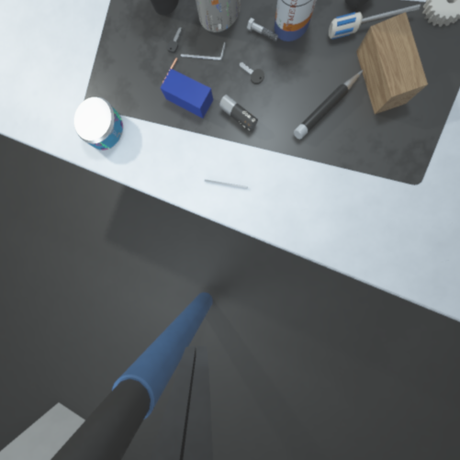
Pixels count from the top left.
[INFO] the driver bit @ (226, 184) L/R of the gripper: right
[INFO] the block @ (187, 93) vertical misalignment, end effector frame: 27.8 cm up
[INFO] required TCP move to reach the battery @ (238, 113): 5.1 cm right; 23.9 cm up; 26.8 cm forward
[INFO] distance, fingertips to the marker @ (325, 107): 38.9 cm
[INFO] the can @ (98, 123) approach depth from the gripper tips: 29.4 cm
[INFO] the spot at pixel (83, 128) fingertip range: 44.5 cm
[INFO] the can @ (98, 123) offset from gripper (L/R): 20.2 cm left
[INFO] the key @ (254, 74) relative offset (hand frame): 8.0 cm right; 31.0 cm up; 29.0 cm forward
